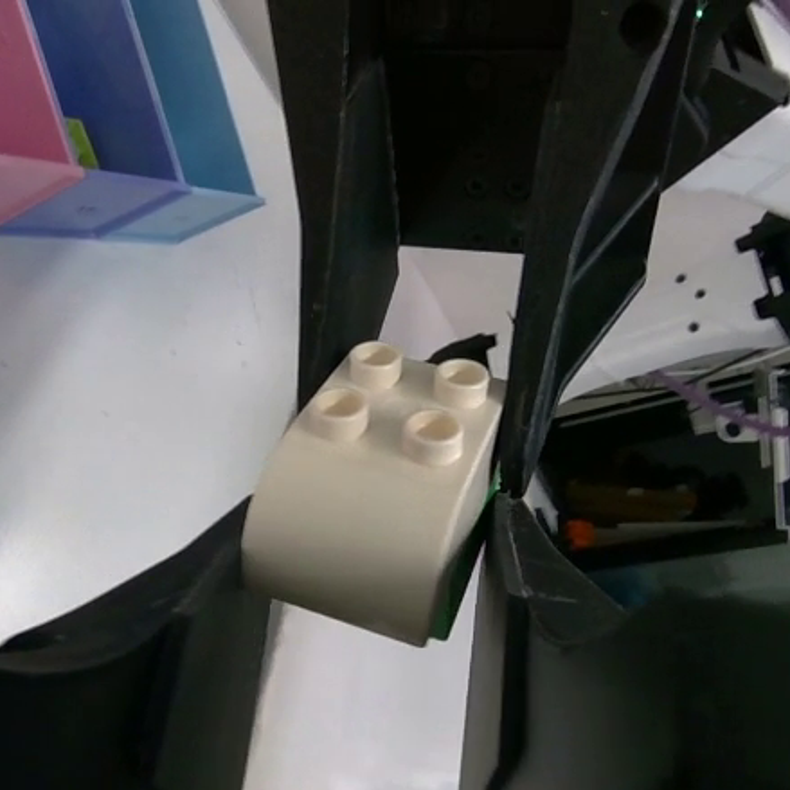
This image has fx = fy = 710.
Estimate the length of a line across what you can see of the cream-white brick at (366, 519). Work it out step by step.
Real size: about 4.9 cm
Edge pixels: (333, 616), (422, 360)
Size in pixels = sqrt((422 - 333)^2 + (616 - 360)^2) = 271 px
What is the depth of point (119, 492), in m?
0.39
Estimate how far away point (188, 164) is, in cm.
44.1
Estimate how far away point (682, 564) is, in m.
4.20
